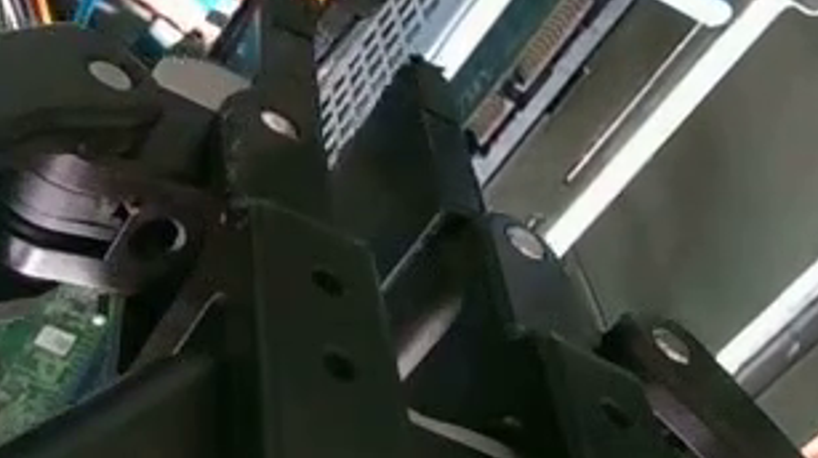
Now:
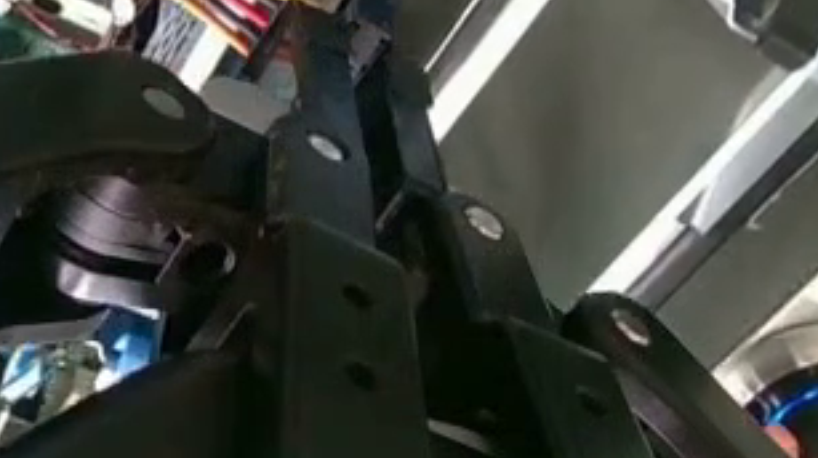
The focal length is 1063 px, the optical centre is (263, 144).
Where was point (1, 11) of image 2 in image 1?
[170, 43]
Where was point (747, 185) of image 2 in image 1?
out of view
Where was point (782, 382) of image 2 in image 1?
out of view
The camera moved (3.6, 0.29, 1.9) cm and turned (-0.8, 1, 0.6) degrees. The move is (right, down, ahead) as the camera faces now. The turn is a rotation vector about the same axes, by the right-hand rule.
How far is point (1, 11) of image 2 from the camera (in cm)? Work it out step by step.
In image 1: (170, 43)
Lens distortion: small
With the camera's turn undone = (170, 43) rotated by (0.8, -1, -0.6) degrees = (150, 29)
Parallax in x = 150 - 1 = 149 px
Pixels from centre = 150 - 263 = -113 px
Depth = (focal length * move right - pixels from centre * move ahead) / parallax = (1063 * 3.6 - (-113) * 1.9) / 149 = (3826.8 - (-214.7)) / 149 = 4041.5 / 149 = 27.1 cm
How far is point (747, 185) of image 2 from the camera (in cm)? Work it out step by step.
In image 1: out of view, so can't triangulate
Depth ~ 17.0 cm
